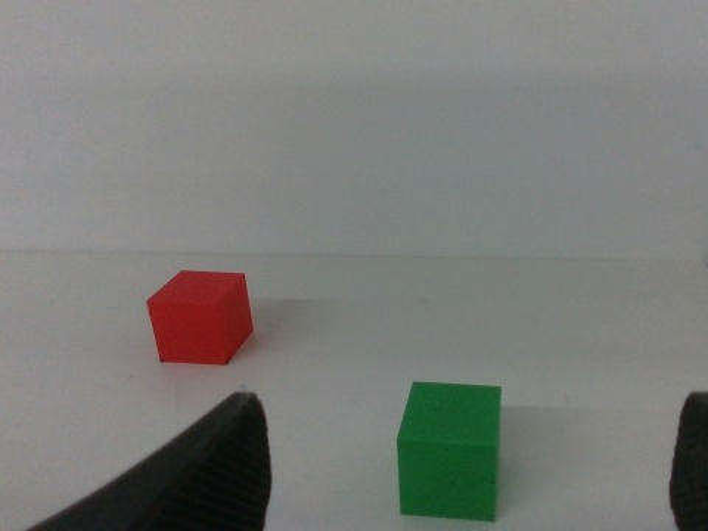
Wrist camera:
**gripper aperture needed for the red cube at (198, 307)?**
7 centimeters.

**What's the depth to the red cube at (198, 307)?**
46 centimeters.

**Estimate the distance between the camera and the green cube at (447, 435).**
33 centimeters.

